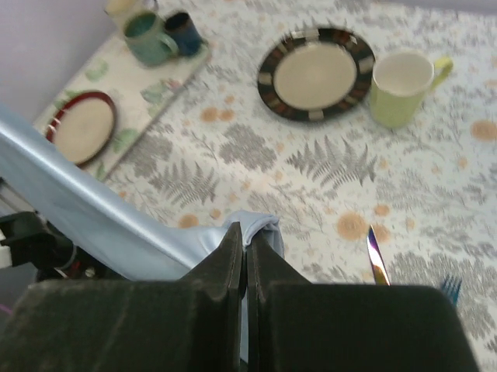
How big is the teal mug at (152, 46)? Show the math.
Actual size ≈ 11.9 cm
Edges: (135, 16), (162, 63)
Size in pixels = sqrt((162 - 135)^2 + (63 - 16)^2) = 54 px
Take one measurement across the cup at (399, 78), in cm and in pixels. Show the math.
Actual size ≈ 8.4 cm
Edges: (379, 61), (422, 98)
Size in pixels = sqrt((422 - 379)^2 + (98 - 61)^2) = 57 px
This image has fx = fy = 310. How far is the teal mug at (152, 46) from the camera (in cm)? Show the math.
Depth = focal length * actual size / size in pixels = 310 * 11.9 / 54 = 68.3 cm
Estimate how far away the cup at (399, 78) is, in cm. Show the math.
Depth = focal length * actual size / size in pixels = 310 * 8.4 / 57 = 45.7 cm
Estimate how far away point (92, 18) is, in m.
0.784
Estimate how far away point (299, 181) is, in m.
0.541
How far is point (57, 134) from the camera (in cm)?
73.8
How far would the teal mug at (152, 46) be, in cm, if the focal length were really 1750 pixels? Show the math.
Depth = focal length * actual size / size in pixels = 1750 * 11.9 / 54 = 385.6 cm
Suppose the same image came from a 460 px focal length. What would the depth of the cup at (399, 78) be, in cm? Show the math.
Depth = focal length * actual size / size in pixels = 460 * 8.4 / 57 = 67.8 cm
